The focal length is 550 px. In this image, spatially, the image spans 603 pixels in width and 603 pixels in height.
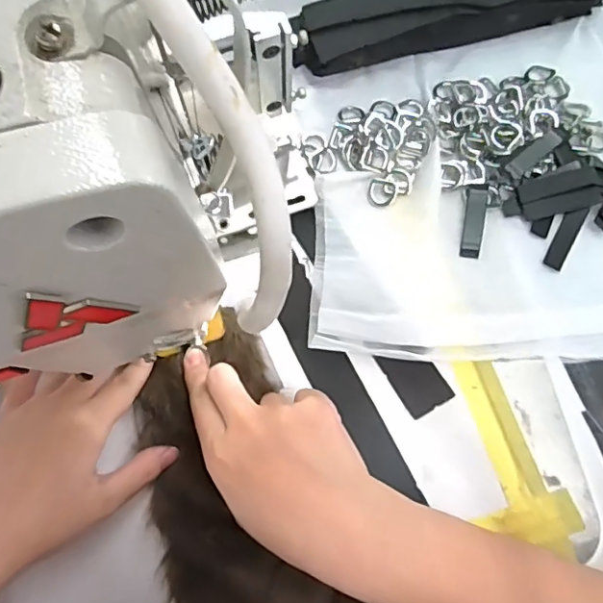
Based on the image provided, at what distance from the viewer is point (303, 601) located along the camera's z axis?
1.031 ft

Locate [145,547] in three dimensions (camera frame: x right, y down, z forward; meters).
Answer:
(-0.095, 0.148, 0.328)

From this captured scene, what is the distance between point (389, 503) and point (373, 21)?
1.017 feet

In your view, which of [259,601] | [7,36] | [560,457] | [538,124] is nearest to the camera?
[7,36]

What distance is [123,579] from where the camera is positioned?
0.325m

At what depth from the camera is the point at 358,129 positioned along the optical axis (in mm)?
396

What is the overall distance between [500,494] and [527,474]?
0.068 ft

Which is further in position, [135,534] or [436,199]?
[436,199]

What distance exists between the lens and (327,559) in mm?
269

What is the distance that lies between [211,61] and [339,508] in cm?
22.1

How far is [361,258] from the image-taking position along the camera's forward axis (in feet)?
1.219

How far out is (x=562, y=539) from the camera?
1.109ft

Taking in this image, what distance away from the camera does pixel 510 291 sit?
370 mm

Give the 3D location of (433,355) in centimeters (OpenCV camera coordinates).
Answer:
(8.1, 3.3, 35.8)

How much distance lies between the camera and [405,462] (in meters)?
0.349

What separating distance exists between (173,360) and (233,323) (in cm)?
4.5

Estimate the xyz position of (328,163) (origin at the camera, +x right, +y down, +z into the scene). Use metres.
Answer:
(0.017, -0.097, 0.389)

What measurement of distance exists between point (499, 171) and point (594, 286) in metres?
0.096

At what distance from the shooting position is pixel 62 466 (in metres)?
0.276

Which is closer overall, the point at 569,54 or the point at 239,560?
the point at 239,560

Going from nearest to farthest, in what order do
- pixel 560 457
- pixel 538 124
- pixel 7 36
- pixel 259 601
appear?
1. pixel 7 36
2. pixel 259 601
3. pixel 560 457
4. pixel 538 124

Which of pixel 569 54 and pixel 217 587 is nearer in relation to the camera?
pixel 217 587

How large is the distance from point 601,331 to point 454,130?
162mm
